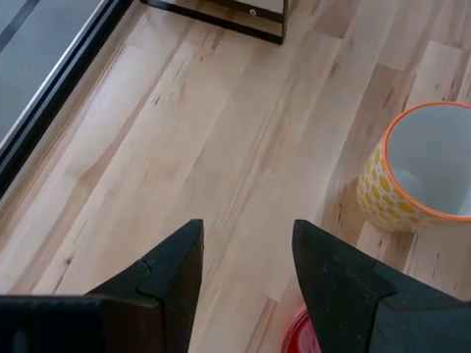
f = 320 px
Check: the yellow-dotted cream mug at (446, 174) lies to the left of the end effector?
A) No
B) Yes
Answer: A)
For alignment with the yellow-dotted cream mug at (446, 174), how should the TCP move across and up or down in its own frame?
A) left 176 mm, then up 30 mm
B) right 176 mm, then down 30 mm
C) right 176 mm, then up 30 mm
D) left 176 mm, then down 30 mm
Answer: B)
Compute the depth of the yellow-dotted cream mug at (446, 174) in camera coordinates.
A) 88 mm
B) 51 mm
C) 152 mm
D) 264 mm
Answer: D)
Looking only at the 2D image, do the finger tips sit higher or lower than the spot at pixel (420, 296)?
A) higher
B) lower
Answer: A)
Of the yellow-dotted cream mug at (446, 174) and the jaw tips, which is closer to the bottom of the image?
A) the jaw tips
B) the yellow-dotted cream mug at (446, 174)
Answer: A)
